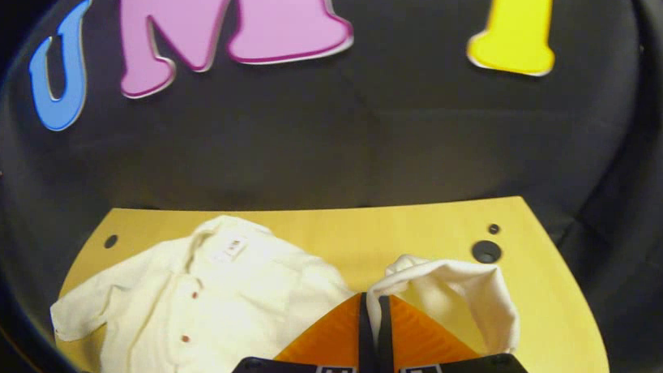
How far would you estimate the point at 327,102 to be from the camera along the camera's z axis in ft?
1.05

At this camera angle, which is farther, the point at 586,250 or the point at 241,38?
the point at 586,250

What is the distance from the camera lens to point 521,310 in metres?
0.23

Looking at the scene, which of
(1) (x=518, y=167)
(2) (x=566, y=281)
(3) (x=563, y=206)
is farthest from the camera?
(3) (x=563, y=206)

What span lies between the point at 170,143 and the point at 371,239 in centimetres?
37.7

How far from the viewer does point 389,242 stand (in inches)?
15.17

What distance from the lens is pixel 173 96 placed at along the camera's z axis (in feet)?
1.00

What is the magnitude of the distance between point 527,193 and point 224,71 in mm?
599

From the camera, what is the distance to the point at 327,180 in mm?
424

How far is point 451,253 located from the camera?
0.34 meters

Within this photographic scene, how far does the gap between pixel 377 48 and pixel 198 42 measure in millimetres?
223

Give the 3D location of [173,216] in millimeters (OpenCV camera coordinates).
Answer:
(-361, 74, 507)

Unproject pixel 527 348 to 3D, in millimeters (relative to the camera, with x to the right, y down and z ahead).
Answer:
(219, 222, 181)

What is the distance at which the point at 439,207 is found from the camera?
0.44 m

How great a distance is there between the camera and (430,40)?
0.25 m

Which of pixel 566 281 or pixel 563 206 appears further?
pixel 563 206

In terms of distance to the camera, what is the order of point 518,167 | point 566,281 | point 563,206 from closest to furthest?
point 566,281
point 518,167
point 563,206

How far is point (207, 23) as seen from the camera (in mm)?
228

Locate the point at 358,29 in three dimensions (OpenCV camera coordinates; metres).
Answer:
(0.024, -0.203, 0.246)

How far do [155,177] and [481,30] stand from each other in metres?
0.61

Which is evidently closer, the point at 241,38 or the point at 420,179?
the point at 241,38

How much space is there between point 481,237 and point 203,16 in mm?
535

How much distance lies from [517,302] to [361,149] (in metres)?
0.33
